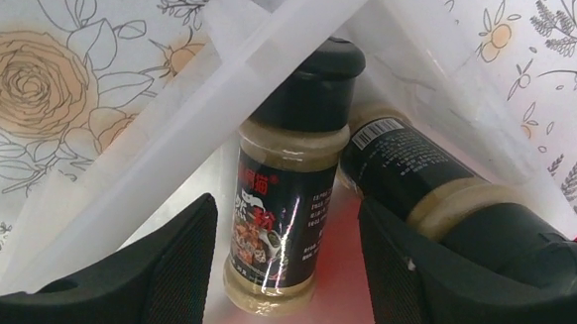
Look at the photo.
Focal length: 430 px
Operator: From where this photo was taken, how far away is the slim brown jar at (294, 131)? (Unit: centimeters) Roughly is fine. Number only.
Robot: 13
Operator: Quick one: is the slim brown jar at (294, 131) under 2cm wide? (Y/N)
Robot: N
